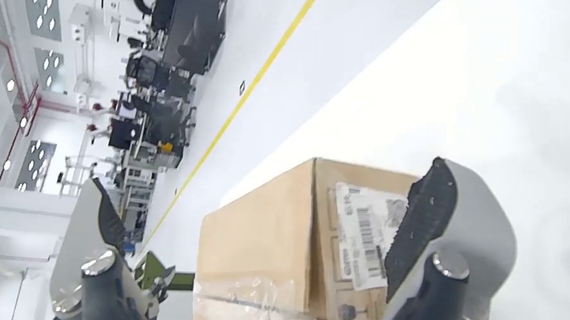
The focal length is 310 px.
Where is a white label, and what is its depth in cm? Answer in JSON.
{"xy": [369, 215], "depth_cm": 25.3}
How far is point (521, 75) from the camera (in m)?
0.258
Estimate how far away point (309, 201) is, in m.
0.240
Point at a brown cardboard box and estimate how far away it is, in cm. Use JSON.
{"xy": [269, 250], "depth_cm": 27.9}
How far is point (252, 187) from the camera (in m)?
0.735
